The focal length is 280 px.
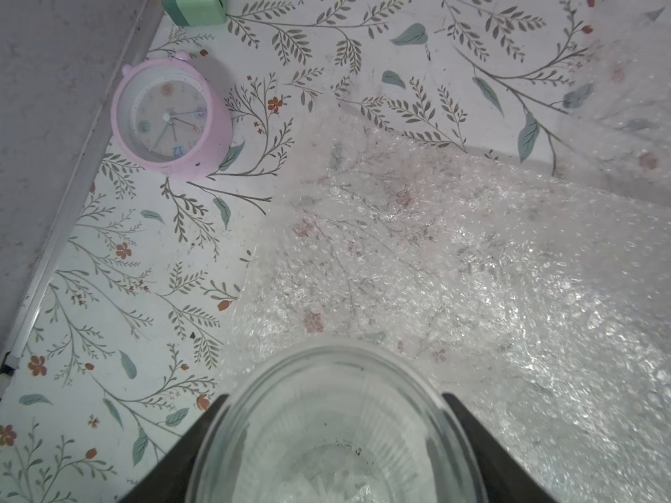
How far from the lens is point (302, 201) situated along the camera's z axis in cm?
24.2

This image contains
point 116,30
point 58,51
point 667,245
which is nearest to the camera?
point 667,245

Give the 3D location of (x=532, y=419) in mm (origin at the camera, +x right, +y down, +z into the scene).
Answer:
(158, 126, 223)

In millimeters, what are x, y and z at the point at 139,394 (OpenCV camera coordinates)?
(-169, 116, 247)

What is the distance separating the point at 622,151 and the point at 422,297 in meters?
0.196

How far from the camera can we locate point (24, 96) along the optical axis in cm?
24.8

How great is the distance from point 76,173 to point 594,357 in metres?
0.514

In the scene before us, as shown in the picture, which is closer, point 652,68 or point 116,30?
point 652,68

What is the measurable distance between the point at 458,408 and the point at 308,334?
0.171 metres

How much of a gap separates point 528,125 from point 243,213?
0.817 feet

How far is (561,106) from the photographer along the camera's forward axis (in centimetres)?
22.8

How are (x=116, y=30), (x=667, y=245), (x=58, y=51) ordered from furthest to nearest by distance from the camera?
(x=116, y=30)
(x=58, y=51)
(x=667, y=245)

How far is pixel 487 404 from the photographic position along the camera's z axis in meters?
0.226

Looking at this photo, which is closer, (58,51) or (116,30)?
(58,51)

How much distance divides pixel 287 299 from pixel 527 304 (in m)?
0.198

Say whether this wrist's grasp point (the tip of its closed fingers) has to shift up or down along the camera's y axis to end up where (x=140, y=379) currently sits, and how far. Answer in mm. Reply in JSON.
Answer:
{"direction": "down", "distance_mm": 55}

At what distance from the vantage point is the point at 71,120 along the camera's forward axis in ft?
0.934

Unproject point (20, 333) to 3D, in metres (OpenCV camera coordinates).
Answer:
(-0.283, 0.069, 0.257)

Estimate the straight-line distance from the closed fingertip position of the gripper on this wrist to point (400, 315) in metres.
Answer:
0.147

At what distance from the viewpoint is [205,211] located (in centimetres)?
24.8

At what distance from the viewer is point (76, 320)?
0.253 meters

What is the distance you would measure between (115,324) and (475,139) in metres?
0.344

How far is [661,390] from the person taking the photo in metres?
0.217

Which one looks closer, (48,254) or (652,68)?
(652,68)

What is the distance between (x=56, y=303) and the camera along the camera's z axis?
0.254 meters

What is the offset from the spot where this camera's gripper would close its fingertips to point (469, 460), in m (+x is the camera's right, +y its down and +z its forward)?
(0.029, -0.005, -0.032)

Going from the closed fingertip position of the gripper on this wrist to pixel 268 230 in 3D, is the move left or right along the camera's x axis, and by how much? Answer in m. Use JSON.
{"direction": "left", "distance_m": 0.059}
